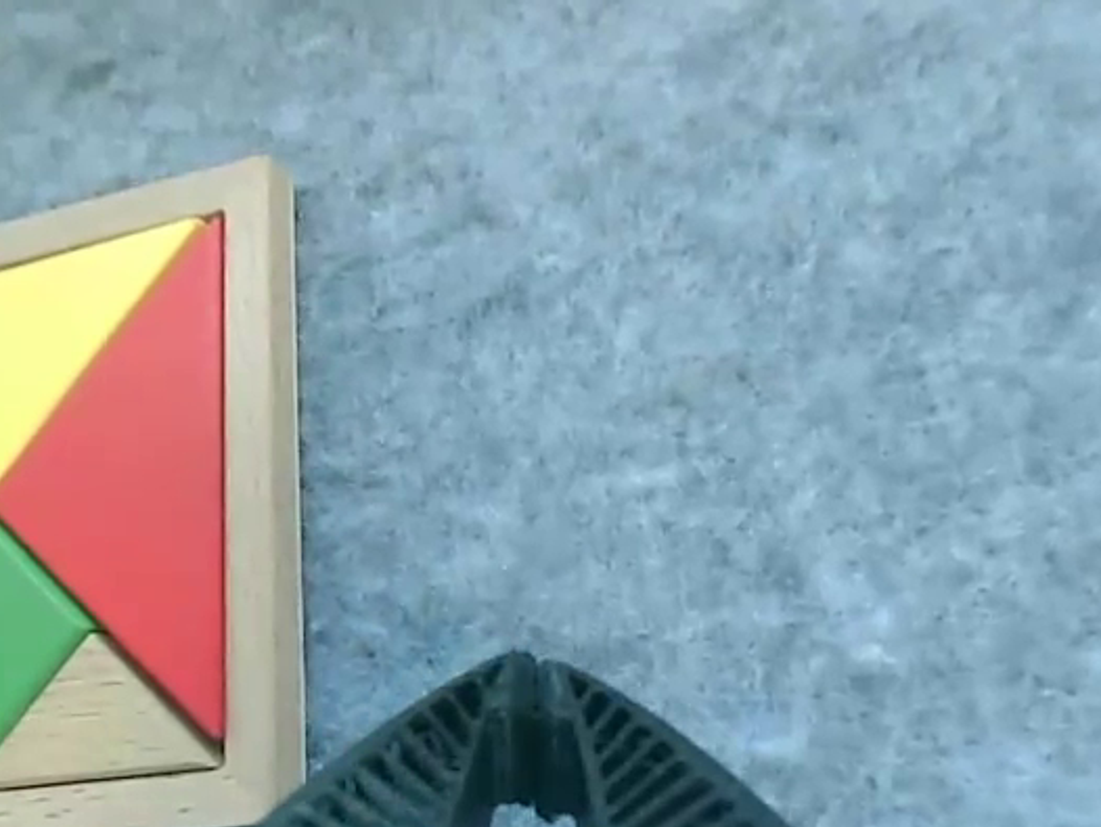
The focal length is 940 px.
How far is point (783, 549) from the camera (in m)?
0.14
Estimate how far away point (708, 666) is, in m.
0.14
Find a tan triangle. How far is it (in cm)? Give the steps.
Location: (97, 723)
Opposite edges: (80, 646), (92, 778)
Size in pixels = sqrt((92 - 80)^2 + (778 - 646)^2) = 133 px
Real size ≈ 2.2 cm
Depth = focal length * real size / size in pixels = 940 * 2.2 / 133 = 15.5 cm
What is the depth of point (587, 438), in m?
0.16
